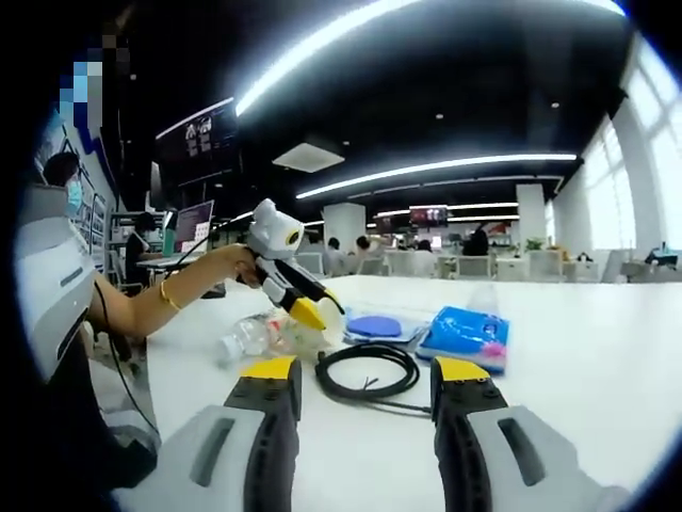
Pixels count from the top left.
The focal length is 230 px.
What is the depth value of the surface at [392, 333]?
a) 0.38 meters b) 0.22 meters c) 0.68 meters
a
What is the depth value of the surface at [547, 217]?
a) 1.76 meters b) 3.55 meters
b
What is the depth value of the surface at [269, 383]?
a) 0.08 meters b) 0.16 meters
a
What is the depth value of the surface at [255, 309]?
a) 0.33 meters b) 0.59 meters
b
